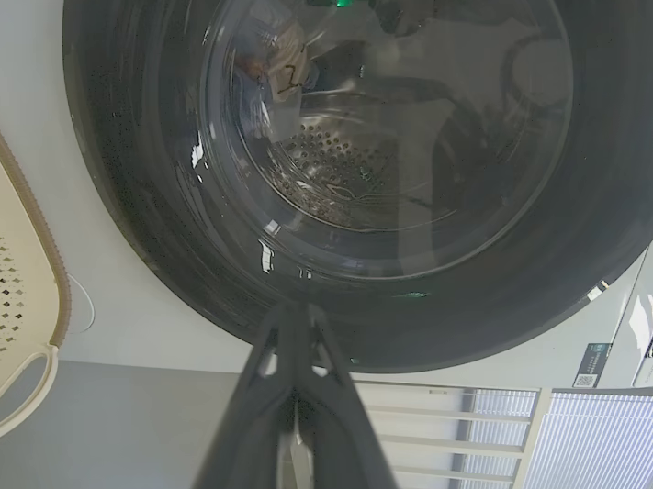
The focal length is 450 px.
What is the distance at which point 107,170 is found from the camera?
1.189 ft

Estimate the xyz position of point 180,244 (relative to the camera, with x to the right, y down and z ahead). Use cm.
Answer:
(-12.7, 0.0, 38.7)

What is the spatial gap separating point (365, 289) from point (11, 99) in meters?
0.36

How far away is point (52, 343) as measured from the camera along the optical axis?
43.8cm

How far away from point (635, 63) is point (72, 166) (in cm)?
45.3

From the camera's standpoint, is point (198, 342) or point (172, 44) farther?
point (198, 342)

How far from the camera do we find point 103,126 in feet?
1.14

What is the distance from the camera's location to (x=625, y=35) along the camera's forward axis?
27.7cm

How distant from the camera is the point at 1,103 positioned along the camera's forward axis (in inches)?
15.02

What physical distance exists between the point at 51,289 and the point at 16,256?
4.6cm

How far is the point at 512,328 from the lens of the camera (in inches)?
15.44

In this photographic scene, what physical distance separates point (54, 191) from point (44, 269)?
80 millimetres

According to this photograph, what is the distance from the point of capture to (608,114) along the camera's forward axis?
0.31m

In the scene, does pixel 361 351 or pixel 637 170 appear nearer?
pixel 637 170

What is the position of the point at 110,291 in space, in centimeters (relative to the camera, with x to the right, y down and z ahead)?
(-23.7, 5.2, 48.4)

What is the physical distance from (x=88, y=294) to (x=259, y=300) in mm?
220

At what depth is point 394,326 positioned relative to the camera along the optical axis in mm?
415

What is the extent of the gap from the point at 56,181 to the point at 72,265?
0.10 m

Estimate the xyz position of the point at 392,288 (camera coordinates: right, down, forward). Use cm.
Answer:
(6.1, 4.1, 41.9)

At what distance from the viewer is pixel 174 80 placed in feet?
1.12
